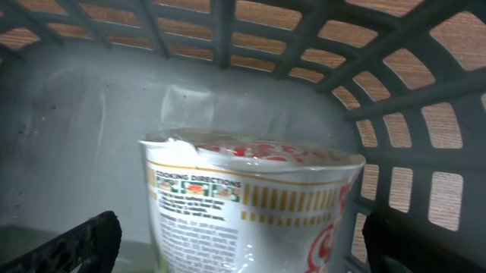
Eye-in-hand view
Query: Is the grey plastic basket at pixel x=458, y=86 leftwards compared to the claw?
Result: Nope.
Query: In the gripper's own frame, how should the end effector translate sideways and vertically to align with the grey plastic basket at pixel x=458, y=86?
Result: It's 7.5 cm to the right and 5.1 cm up.
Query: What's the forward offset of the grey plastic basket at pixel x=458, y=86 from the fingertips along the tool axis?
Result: Around 1.3 cm to go.
